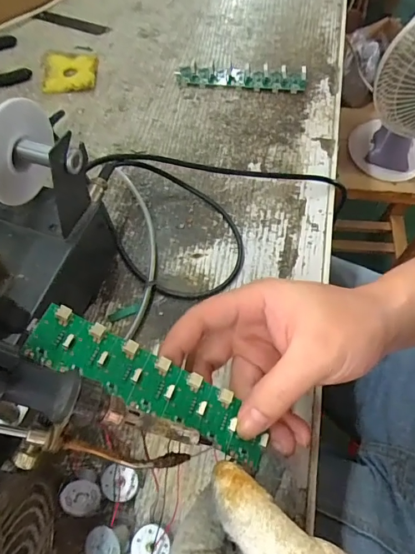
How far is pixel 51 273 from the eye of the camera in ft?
0.882

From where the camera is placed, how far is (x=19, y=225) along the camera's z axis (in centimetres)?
28.8

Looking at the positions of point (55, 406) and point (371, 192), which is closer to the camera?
point (55, 406)

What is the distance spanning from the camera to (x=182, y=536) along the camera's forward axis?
202mm

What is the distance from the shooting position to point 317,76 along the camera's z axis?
1.515ft

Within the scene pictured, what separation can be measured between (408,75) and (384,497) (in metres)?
0.536

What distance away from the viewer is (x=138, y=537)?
0.832ft

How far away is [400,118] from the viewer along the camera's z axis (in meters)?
0.642

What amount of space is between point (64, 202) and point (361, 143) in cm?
70.7

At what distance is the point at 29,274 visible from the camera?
270 millimetres

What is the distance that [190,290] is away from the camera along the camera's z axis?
34.4 centimetres

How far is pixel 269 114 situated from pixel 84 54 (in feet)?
0.730

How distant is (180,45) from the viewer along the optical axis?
1.606 ft

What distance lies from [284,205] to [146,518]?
27.1 centimetres

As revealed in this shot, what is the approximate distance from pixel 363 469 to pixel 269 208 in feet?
0.935

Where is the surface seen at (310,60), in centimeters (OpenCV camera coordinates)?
(11.6, -24.3, 47.3)

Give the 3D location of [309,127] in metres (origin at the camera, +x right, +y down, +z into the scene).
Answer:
(0.103, -0.151, 0.427)

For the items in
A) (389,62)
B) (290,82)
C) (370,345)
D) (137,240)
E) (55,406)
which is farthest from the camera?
(389,62)

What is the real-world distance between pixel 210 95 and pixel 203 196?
0.137 meters

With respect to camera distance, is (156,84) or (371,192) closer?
(156,84)

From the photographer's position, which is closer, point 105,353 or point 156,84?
point 105,353

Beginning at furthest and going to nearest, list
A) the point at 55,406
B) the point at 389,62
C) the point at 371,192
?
the point at 371,192, the point at 389,62, the point at 55,406

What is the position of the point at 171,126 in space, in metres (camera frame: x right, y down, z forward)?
(-0.037, -0.152, 0.428)
